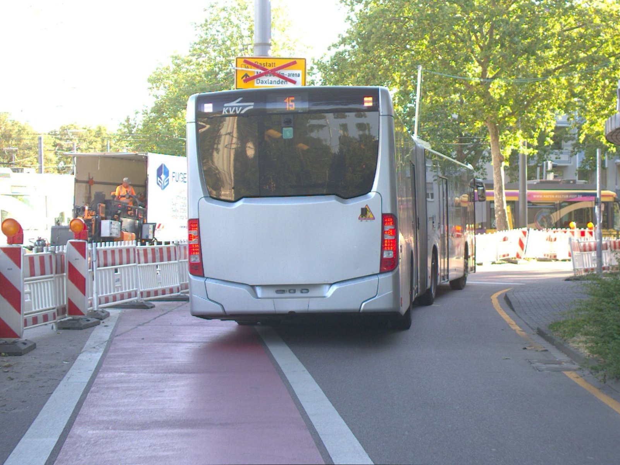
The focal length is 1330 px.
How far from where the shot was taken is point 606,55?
155ft

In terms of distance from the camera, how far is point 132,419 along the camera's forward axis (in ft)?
32.9

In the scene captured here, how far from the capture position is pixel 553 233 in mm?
48701

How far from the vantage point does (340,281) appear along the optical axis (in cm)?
1501

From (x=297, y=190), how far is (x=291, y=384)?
3.43 m

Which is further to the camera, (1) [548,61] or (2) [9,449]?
(1) [548,61]

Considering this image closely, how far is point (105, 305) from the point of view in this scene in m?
19.7

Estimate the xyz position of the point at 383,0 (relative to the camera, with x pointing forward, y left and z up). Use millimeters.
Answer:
(48798, -2697, 8472)

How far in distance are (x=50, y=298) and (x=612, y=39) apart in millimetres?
34986

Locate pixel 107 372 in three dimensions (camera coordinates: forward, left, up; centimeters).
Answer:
(1305, 198, -137)

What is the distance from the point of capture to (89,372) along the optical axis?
13.0 meters

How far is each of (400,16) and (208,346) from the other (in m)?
30.8

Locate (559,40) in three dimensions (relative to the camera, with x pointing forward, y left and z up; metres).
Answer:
(46.51, -8.75, 6.69)

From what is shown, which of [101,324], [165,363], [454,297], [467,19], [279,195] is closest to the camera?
[165,363]

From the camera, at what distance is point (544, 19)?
4692 cm

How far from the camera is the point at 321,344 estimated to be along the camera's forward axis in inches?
641

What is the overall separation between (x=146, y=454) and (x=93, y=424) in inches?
51.2

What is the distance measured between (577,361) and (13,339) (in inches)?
245

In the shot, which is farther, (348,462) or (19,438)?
(19,438)

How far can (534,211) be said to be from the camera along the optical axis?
5721 centimetres

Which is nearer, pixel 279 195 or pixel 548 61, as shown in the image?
pixel 279 195

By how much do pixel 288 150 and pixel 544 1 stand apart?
33415mm

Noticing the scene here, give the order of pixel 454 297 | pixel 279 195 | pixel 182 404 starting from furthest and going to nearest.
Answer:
pixel 454 297 → pixel 279 195 → pixel 182 404
